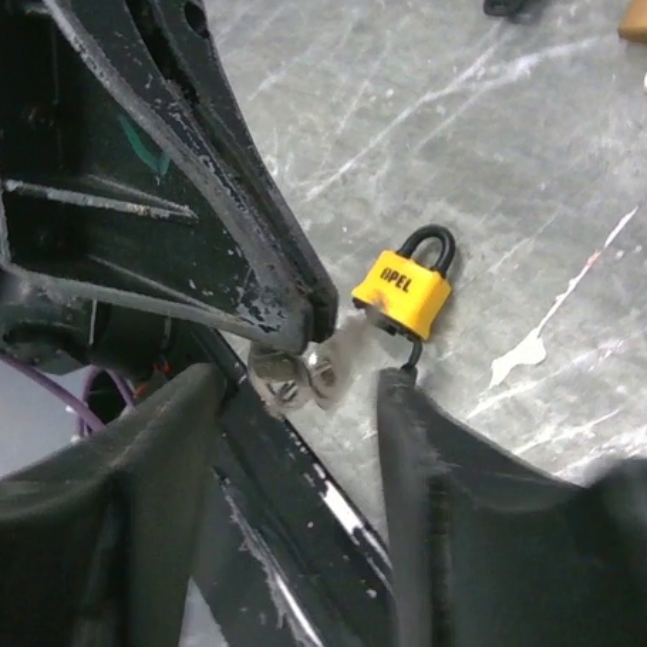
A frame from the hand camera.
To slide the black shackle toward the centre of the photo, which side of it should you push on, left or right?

right

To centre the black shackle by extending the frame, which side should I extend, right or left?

right

